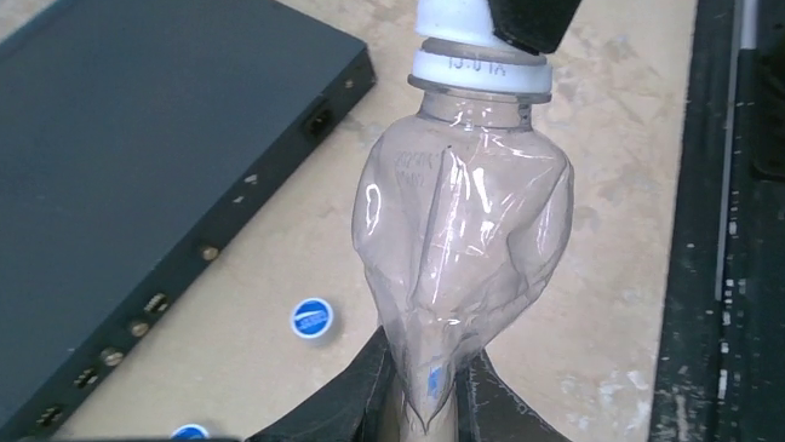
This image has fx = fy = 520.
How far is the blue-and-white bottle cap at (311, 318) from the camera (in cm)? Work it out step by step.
Real size: about 2.9 cm
Edges: (291, 318), (333, 318)
Apparent size = 333 - 291 = 42 px
Distance = focal length * real size / apparent size = 520 * 2.9 / 42 = 35.9 cm
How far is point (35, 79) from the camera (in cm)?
43.1
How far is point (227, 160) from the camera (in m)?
0.380
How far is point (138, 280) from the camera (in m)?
0.345
